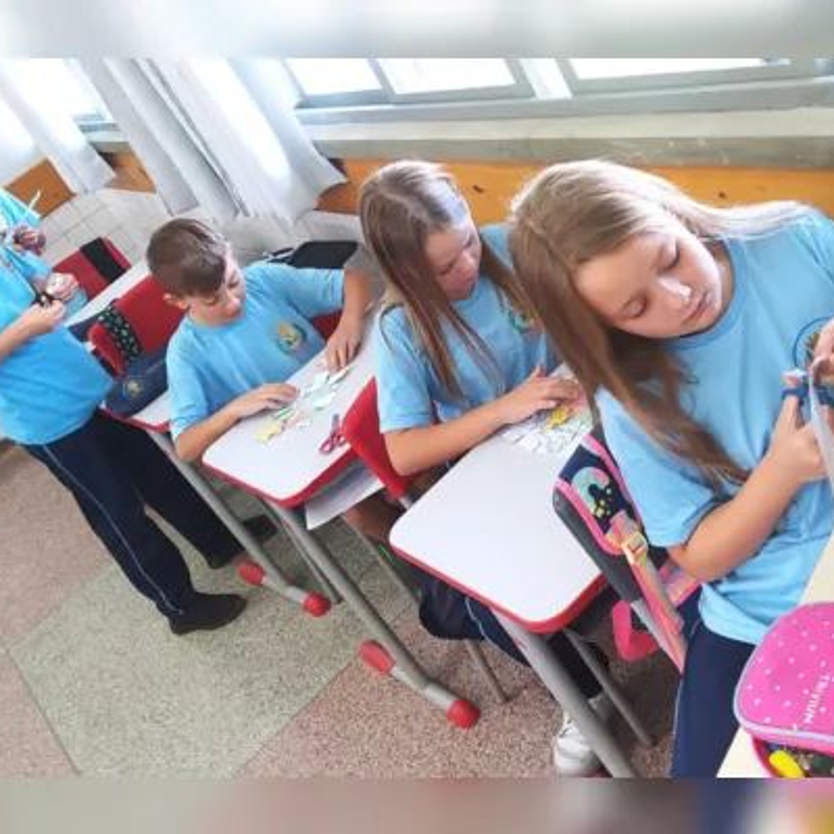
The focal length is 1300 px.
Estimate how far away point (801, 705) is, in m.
1.19
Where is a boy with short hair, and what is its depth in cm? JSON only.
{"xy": [42, 382], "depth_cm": 274.4}
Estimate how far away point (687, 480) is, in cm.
156.8
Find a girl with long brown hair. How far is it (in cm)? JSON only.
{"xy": [459, 376], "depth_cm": 217.7}
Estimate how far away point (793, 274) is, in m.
1.58
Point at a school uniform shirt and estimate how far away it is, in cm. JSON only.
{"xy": [751, 407], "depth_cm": 157.2}
